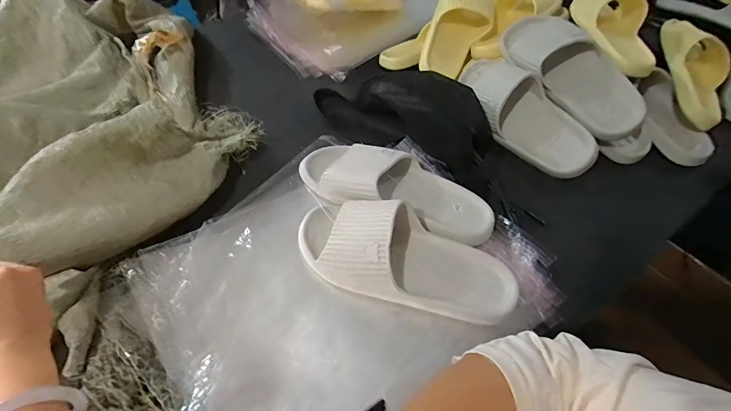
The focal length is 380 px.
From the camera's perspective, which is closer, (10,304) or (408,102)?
(10,304)

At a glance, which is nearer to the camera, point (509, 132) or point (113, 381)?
point (113, 381)

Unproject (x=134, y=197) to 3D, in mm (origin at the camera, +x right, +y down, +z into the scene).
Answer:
(-290, -10, 476)

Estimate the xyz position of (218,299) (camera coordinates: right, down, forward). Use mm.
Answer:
(-176, 112, 453)

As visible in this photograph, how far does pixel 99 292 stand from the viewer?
1.491 ft

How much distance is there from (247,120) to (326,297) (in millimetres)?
371

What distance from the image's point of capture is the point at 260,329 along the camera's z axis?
442mm

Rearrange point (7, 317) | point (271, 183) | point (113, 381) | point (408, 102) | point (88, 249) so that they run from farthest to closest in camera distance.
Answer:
point (408, 102) > point (271, 183) > point (88, 249) > point (113, 381) > point (7, 317)

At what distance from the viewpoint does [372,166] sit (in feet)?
1.69

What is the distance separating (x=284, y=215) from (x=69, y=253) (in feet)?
0.80

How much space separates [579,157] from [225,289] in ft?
1.86

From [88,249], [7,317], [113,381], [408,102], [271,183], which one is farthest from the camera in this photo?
[408,102]

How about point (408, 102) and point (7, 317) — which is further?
point (408, 102)

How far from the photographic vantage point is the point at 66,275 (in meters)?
0.44

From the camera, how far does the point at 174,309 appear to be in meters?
0.42

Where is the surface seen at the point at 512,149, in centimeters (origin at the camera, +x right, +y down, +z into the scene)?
(24.9, -9.6, 64.4)

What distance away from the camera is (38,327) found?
304 millimetres

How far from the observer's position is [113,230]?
453 millimetres

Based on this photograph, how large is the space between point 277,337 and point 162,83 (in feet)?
1.75

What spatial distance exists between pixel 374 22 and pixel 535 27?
1.254 feet

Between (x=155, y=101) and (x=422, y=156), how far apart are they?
39.9cm

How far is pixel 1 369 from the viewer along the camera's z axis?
0.27 m

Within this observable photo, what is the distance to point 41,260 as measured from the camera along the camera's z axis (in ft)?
1.33
